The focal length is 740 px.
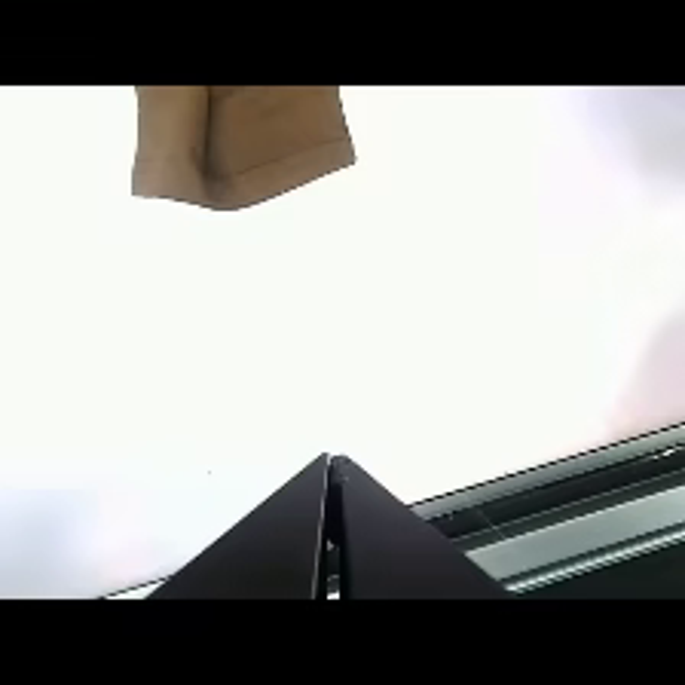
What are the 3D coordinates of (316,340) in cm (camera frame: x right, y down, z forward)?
(-0.2, -0.8, 41.3)

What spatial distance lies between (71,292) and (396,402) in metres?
0.19

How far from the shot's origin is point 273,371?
41.6 cm

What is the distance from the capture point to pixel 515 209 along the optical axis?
415 mm

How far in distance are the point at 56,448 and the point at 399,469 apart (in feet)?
0.65

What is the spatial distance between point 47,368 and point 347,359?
166 mm

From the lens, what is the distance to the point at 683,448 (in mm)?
450

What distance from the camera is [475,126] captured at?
0.40m

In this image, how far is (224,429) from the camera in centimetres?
42.0

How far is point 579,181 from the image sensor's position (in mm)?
417

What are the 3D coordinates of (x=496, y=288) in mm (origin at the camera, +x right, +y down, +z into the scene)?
(102, -38, 422)

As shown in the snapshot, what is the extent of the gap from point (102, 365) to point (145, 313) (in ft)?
0.12

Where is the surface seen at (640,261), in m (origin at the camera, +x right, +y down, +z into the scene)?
(0.187, -0.054, 0.428)

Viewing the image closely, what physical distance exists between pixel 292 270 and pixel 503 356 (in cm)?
13.4

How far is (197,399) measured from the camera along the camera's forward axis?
41.6 cm

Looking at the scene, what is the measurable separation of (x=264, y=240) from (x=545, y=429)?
0.668ft

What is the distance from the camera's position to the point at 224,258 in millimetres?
400

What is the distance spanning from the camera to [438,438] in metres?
0.44
